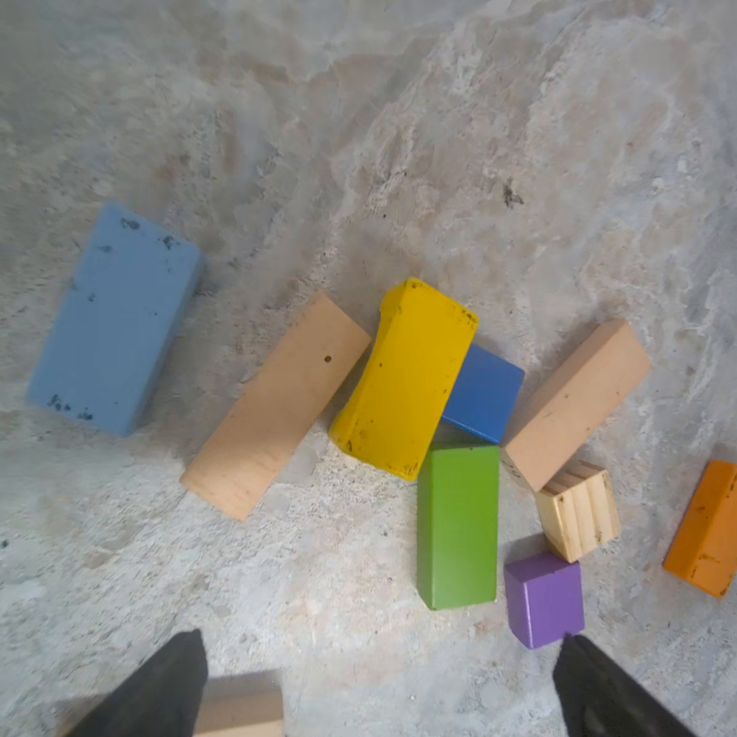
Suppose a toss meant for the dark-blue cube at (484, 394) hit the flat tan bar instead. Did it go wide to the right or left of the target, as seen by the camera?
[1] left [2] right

[1] left

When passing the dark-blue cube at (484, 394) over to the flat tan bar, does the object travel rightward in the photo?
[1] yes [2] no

[2] no

